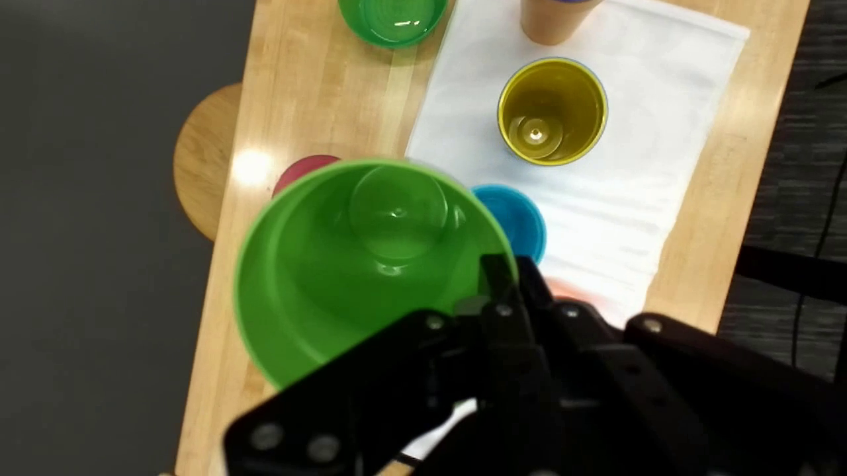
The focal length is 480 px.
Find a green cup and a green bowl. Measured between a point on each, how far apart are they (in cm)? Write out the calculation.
Green cup: pixel (372, 237), depth ≈ 25.2 cm
Green bowl: pixel (392, 24), depth ≈ 55.9 cm
Offset across the image ≈ 24.7 cm
Depth offset = 55.9 - 25.2 = 30.7 cm
Straight-line distance = √(offset across the image² + depth offset²) = √(24.7² + 30.7²) = 39.4 cm
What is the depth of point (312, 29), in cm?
58.2
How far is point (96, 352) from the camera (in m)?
1.737
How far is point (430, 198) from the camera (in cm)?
24.2
